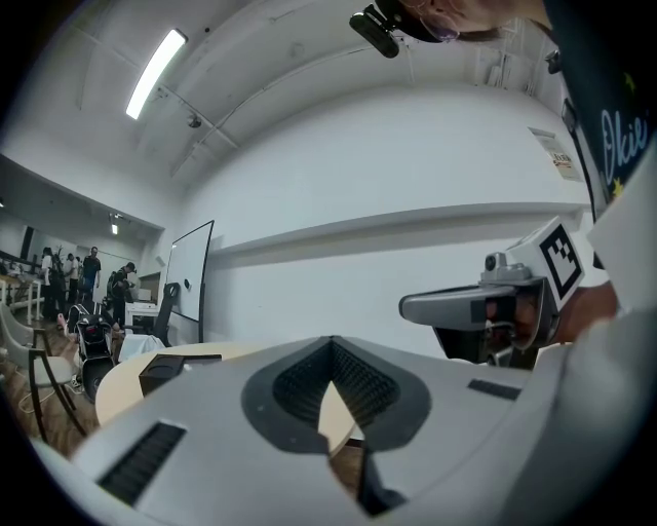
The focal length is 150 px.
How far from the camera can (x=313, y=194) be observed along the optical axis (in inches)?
38.51

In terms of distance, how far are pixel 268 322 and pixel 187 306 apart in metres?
0.851

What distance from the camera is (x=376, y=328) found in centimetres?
80.2

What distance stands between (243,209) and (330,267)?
0.962m

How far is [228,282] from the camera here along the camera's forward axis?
135.1 centimetres

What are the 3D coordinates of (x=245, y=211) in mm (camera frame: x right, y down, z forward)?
(-727, -457, 1229)

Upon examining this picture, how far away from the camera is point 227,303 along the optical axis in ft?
4.278

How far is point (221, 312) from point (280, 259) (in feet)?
2.916

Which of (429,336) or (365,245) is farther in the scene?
(365,245)

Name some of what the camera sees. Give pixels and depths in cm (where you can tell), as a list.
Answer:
- whiteboard (188, 284): 112.5 cm
- box (168, 370)

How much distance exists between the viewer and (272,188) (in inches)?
45.62

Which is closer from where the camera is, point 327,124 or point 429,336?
point 429,336

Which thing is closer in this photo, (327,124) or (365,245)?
(365,245)

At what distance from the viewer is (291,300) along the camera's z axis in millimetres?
1049

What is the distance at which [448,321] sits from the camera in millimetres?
102

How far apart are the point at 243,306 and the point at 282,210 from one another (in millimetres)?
870

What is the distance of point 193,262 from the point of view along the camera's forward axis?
119.2 cm

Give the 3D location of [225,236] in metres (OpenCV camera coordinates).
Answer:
(-0.957, -0.244, 1.271)
